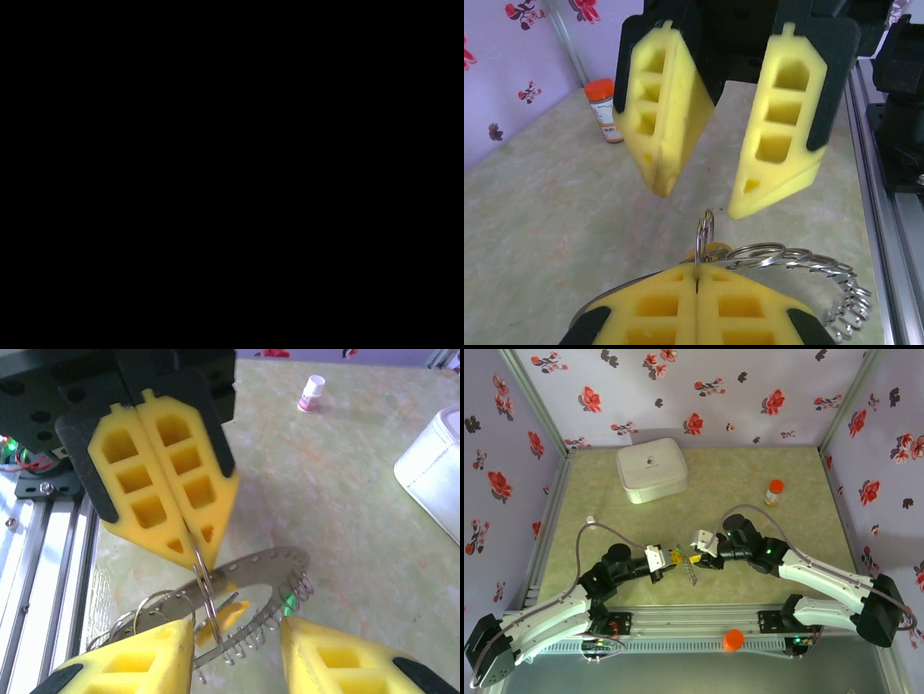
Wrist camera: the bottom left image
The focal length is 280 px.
Query: How far forward, along the gripper's axis, is the small white bottle at 310,392 from the tips of the jaws?
(a) 217 mm
(b) 412 mm
(c) 114 mm
(d) 782 mm
Result: (b) 412 mm
Query: Could you tell me the side and height adjustment to line the gripper up with the small white bottle at 310,392?
(a) left 121 mm, then up 74 mm
(b) right 121 mm, then up 74 mm
(c) left 121 mm, then down 74 mm
(d) right 121 mm, then down 74 mm
Result: (b) right 121 mm, then up 74 mm
